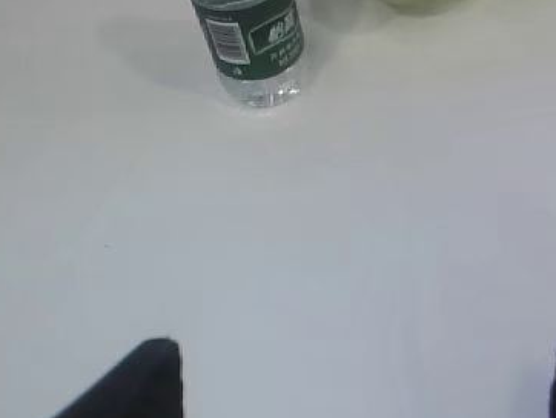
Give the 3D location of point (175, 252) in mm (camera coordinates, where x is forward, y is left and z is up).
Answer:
(426, 56, -24)

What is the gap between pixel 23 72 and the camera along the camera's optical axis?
55.0 cm

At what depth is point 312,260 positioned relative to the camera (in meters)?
0.40

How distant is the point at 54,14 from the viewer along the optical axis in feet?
1.93

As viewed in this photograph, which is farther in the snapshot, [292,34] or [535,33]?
[535,33]

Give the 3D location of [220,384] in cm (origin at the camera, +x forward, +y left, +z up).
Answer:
(37.2, 2.7, -8.5)

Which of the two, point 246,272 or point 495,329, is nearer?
point 495,329

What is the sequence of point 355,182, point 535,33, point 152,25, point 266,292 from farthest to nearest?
point 152,25, point 535,33, point 355,182, point 266,292

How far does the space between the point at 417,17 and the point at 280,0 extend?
12.7cm

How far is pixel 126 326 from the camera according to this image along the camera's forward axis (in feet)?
1.32

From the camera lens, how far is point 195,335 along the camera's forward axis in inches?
15.43

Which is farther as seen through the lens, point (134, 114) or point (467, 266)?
point (134, 114)

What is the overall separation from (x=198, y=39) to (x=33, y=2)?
0.501 ft

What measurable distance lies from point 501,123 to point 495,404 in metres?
0.17

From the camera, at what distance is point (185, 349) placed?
0.39 meters

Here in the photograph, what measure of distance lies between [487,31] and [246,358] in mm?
270

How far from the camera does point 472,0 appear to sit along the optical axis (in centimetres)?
51.1

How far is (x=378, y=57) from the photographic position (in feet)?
1.62

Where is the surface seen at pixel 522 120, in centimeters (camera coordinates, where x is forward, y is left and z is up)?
(43.5, -14.5, 5.2)

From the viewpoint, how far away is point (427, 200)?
16.24 inches

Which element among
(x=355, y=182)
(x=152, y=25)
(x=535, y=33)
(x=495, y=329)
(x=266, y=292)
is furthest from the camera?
(x=152, y=25)

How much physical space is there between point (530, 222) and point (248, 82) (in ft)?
0.62

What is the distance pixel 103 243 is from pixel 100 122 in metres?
0.10
